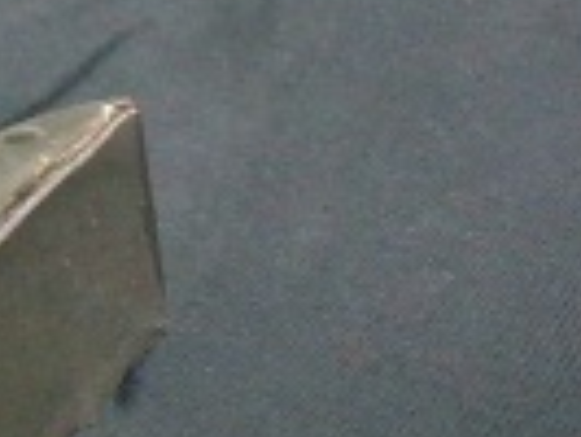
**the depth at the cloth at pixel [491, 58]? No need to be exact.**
21 cm from the camera.

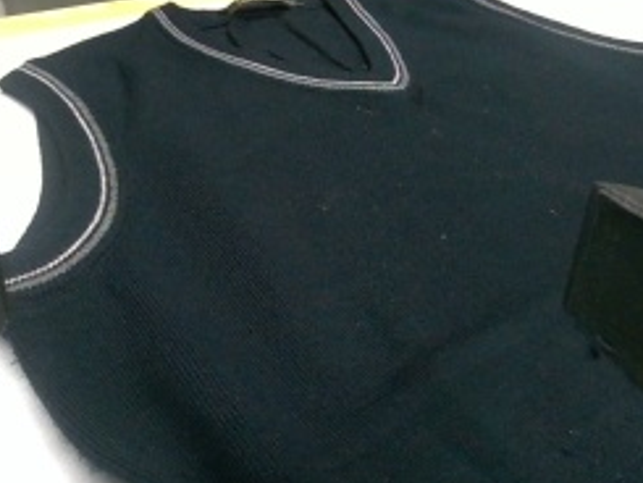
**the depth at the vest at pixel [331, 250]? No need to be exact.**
22 cm from the camera.

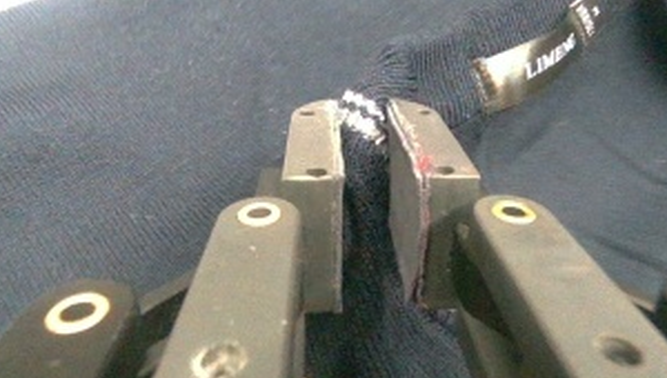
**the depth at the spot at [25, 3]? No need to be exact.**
16 cm from the camera.

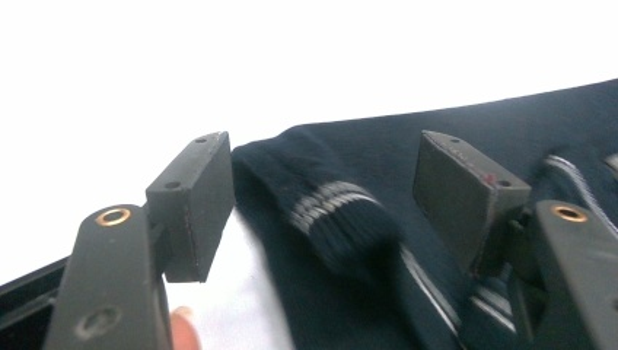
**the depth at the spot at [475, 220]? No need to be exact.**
8 cm from the camera.

